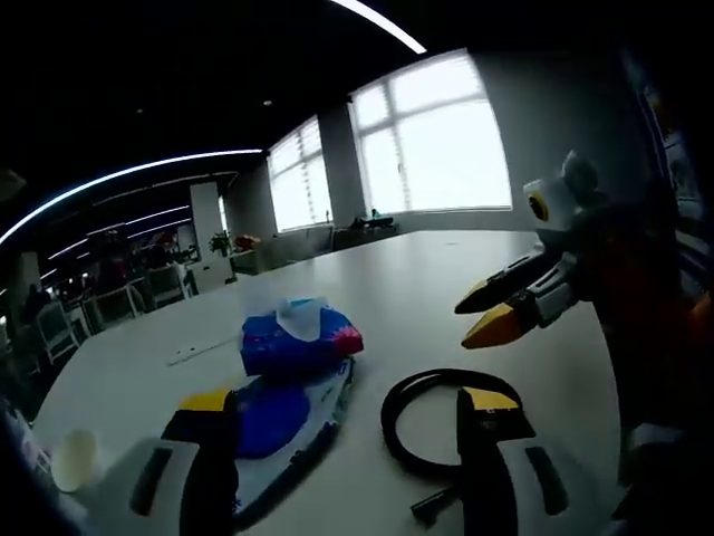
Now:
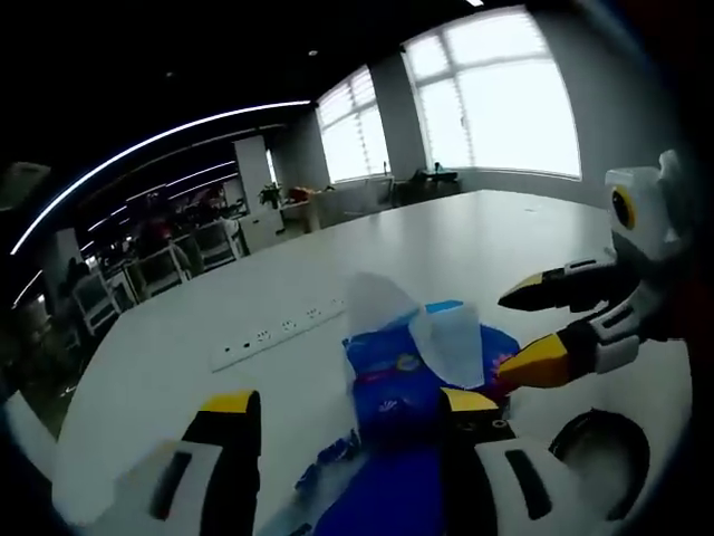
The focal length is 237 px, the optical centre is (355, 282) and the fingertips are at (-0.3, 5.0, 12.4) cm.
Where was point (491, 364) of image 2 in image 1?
[335, 329]
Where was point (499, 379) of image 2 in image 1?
[343, 337]
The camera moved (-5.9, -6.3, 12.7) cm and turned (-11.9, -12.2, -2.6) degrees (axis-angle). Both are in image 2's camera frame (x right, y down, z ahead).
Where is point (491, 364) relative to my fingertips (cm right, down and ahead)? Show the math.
Match in image 1: (335, 329)
Lens distortion: too large to triangulate
Depth ~ 13.9 cm
Right of the camera ~ 9.6 cm
Down from the camera ~ 5.8 cm
From the fingertips = (right, down, depth) - fingertips = (9.6, 5.8, 13.9) - (-0.3, 5.0, 12.4) = (9.9, 0.8, 1.5) cm
Between the fingers? no
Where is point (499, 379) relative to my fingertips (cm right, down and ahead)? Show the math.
Match in image 1: (343, 337)
Lens distortion: too large to triangulate
Depth ~ 13.2 cm
Right of the camera ~ 10.0 cm
Down from the camera ~ 6.7 cm
From the fingertips = (right, down, depth) - fingertips = (10.0, 6.7, 13.2) - (-0.3, 5.0, 12.4) = (10.3, 1.7, 0.8) cm
Between the fingers? no
